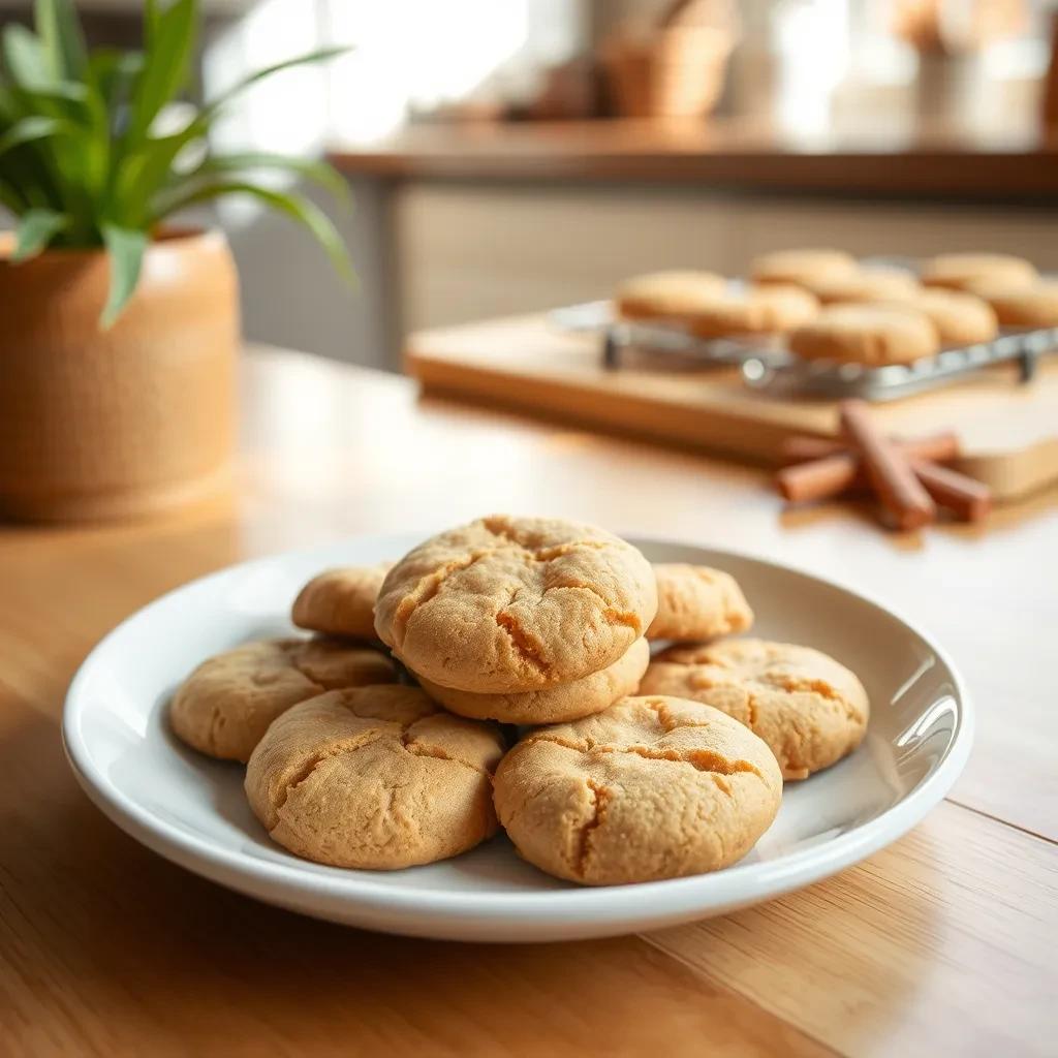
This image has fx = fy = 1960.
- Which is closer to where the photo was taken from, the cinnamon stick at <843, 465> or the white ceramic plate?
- the white ceramic plate
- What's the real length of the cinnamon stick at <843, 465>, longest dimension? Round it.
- 8 cm
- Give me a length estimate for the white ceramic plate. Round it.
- 23 cm
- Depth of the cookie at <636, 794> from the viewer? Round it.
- 46 cm
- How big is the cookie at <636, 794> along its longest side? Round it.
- 7 cm
